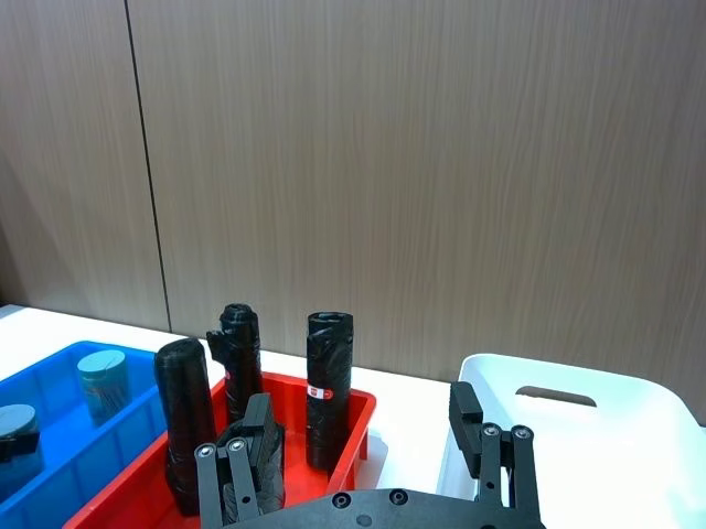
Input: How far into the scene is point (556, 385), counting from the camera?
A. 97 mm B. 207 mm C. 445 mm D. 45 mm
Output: C.
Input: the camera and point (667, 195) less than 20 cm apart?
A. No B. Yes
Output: A.
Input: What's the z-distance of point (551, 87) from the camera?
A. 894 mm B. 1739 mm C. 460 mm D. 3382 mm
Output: C.
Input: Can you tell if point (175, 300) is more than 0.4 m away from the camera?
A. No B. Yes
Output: B.
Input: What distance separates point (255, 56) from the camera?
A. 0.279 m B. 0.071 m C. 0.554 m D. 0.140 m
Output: C.
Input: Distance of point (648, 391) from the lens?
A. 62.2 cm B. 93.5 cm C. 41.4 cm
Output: C.
